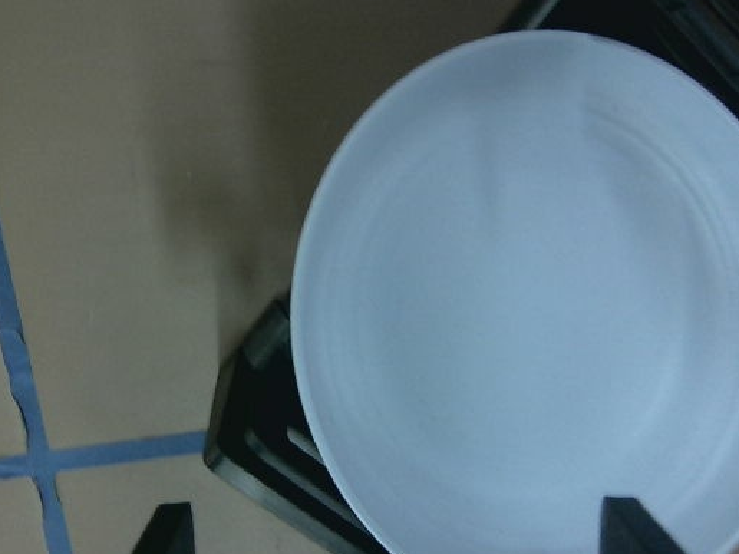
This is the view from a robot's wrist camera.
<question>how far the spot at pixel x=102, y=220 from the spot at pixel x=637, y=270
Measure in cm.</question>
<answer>21.3 centimeters.</answer>
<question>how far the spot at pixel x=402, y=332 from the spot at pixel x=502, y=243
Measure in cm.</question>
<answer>5.2 centimeters.</answer>
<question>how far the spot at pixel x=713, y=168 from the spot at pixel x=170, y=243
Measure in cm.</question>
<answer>21.2 centimeters.</answer>
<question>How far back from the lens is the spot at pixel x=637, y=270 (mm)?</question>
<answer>272 millimeters.</answer>
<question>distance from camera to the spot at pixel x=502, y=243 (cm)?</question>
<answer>25.7 centimeters.</answer>
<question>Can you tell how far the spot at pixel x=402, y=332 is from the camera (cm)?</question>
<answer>24.9 centimeters.</answer>
